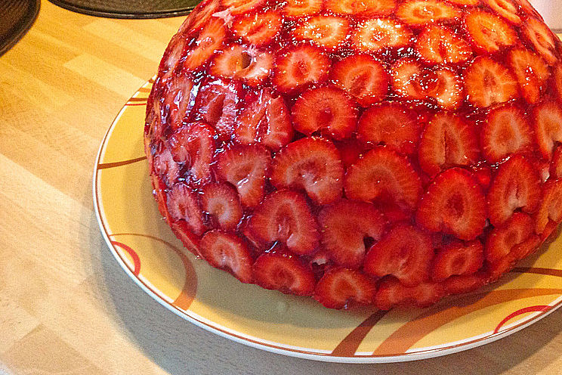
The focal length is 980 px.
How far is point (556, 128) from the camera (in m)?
0.542
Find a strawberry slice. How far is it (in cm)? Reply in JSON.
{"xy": [383, 179], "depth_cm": 50.4}
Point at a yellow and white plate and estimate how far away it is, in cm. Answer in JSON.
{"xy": [358, 324], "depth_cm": 51.8}
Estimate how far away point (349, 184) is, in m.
0.503
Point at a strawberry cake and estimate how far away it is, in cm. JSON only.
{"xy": [365, 126], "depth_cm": 50.4}
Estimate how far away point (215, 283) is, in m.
0.540
